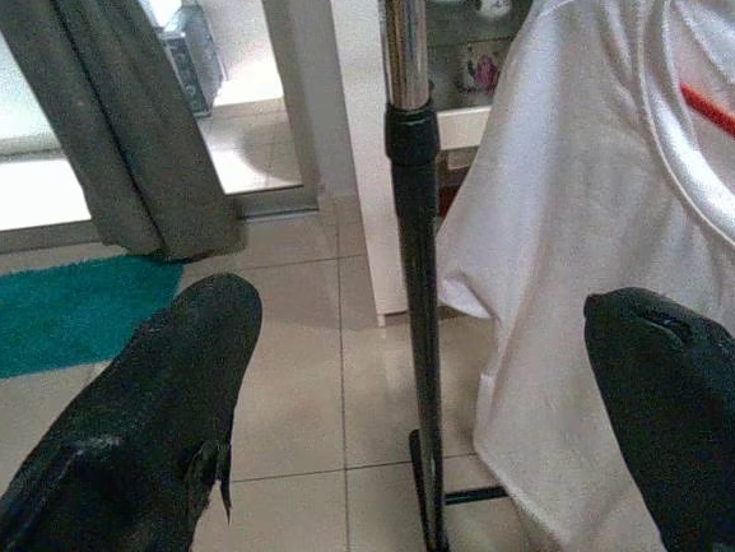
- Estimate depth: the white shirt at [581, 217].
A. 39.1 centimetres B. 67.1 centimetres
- A
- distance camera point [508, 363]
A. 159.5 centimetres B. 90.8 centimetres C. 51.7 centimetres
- C
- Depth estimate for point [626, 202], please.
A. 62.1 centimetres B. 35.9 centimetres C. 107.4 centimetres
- B
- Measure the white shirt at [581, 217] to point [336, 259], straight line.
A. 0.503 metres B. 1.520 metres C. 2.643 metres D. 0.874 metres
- D
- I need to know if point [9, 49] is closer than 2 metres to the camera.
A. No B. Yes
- B
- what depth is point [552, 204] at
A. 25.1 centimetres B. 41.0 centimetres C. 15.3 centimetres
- B
